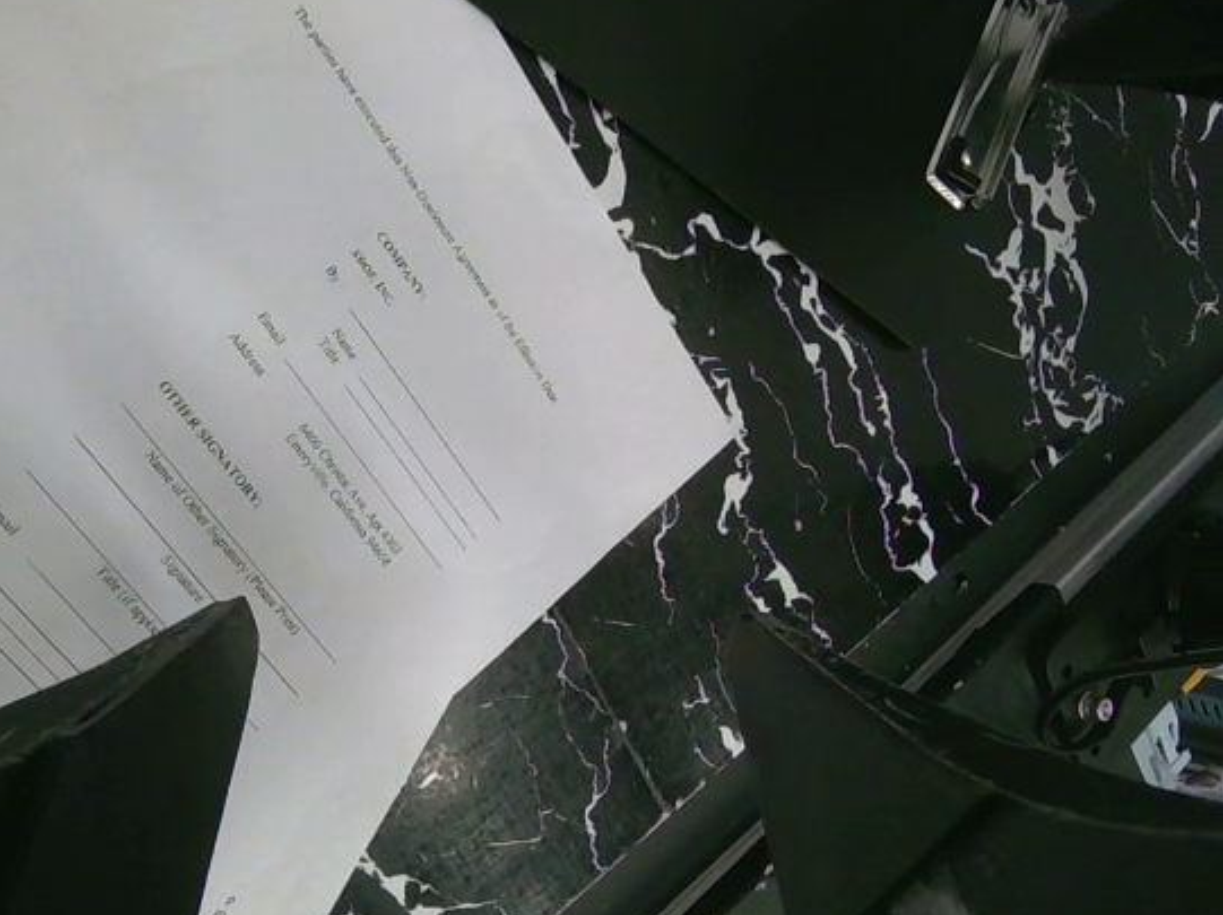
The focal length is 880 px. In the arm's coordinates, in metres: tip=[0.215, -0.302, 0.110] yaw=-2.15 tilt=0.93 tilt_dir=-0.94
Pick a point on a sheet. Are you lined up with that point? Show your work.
Sheet: at (220, 283)
Where the gripper would land if lowered vertically: (344, 584)
Error right in the picture ≈ -0.034 m
Error up in the picture ≈ 0.077 m
Picture right, in the arm's axes = (cos(yaw), sin(yaw)) = (cos(-2.15), sin(-2.15)) = (-0.547, -0.837)
Picture up, in the arm's axes = (-sin(yaw), cos(yaw)) = (0.837, -0.547)
Move = error right * picture right + error up * picture up = -0.034 * (-0.547, -0.837) + 0.077 * (0.837, -0.547) = (0.083, -0.014) m
New position = tip + move = (0.215, -0.302) + (0.083, -0.014) = (0.298, -0.316) m
Length of the move = sqrt(0.083^2 + (-0.014)^2) = 0.084 m
Lined up (within 0.02 m)? 0.084 >= 0.02, so no
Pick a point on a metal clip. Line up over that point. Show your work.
Metal clip: at (1004, 75)
Where the gripper would land if lowered vertically: (344, 584)
Error right in the picture ≈ 0.253 m
Error up in the picture ≈ 0.189 m
Picture right, in the arm's axes = (cos(yaw), sin(yaw)) = (cos(-2.15), sin(-2.15)) = (-0.547, -0.837)
Picture up, in the arm's axes = (-sin(yaw), cos(yaw)) = (0.837, -0.547)
Move = error right * picture right + error up * picture up = 0.253 * (-0.547, -0.837) + 0.189 * (0.837, -0.547) = (0.020, -0.315) m
New position = tip + move = (0.215, -0.302) + (0.020, -0.315) = (0.235, -0.617) m
Length of the move = sqrt(0.020^2 + (-0.315)^2) = 0.316 m
Lined up before the move (within 0.02 m)? 0.316 >= 0.02, so no
